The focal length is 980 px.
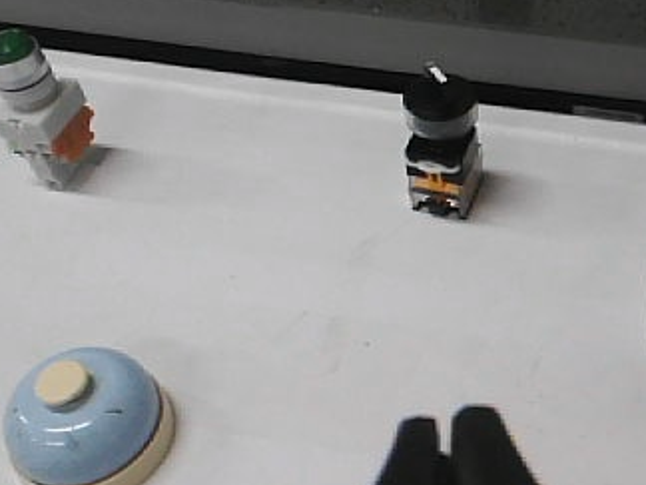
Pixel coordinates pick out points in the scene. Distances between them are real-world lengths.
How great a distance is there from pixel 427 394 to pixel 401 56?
0.21 meters

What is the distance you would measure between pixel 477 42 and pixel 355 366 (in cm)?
19.8

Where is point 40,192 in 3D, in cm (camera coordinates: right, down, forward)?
(-14.4, -2.6, 53.1)

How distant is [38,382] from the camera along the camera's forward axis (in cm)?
39.3

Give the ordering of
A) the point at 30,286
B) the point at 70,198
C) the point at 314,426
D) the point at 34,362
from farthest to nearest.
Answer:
the point at 70,198
the point at 30,286
the point at 34,362
the point at 314,426

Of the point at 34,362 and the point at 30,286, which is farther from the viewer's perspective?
the point at 30,286

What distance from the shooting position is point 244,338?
0.45m

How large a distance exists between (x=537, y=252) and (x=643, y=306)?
57 mm

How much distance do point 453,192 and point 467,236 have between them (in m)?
0.02

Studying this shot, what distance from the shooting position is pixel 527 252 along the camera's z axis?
1.507ft

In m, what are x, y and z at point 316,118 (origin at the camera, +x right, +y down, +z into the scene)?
(-0.004, -0.068, 0.546)

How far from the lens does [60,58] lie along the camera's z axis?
0.61 meters

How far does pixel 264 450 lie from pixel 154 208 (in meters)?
0.16

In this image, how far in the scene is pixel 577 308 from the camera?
43.3 cm

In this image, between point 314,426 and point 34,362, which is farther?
point 34,362

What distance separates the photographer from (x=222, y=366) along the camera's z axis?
43.9cm

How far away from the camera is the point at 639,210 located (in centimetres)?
46.8

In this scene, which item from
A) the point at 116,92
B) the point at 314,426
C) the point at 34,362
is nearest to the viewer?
the point at 314,426

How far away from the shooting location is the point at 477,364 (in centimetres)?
42.1

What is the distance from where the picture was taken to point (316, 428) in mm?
410

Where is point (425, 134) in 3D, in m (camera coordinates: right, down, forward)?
(0.047, -0.049, 0.445)

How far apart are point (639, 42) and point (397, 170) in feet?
0.46

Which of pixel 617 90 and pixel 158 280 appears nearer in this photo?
pixel 158 280
